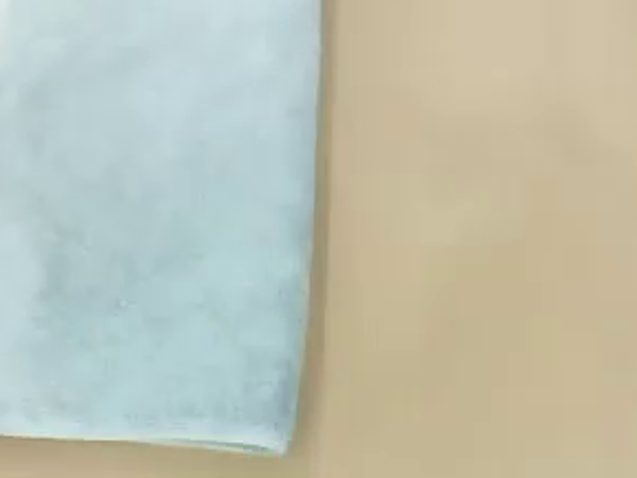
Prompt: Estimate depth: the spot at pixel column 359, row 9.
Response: 17.1 inches.

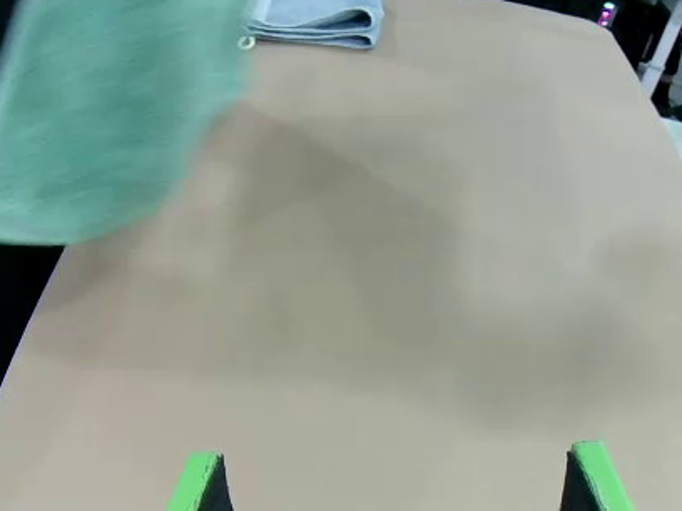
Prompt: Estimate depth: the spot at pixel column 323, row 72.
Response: 26.3 inches.

